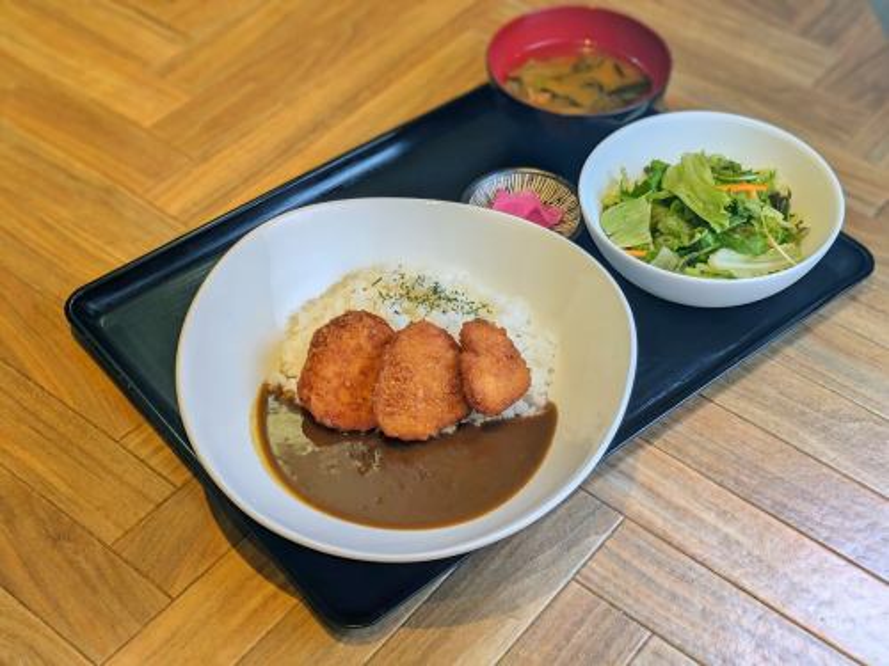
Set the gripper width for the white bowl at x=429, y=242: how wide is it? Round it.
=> That'd be about 0.23 metres.
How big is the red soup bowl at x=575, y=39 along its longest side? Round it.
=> around 0.11 metres
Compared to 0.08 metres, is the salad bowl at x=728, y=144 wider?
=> Yes
